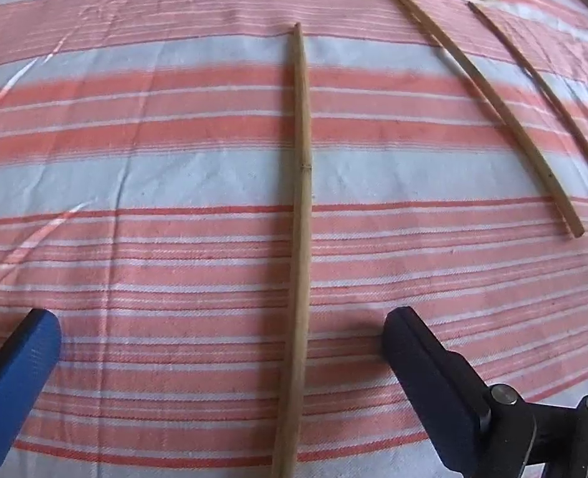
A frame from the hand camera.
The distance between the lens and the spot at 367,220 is 0.134 meters.
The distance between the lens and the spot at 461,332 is 0.118 meters.
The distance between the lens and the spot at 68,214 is 0.117 meters.
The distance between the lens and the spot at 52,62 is 0.155 meters.
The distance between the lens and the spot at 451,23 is 0.220 meters.
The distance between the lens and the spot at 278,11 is 0.195 meters.
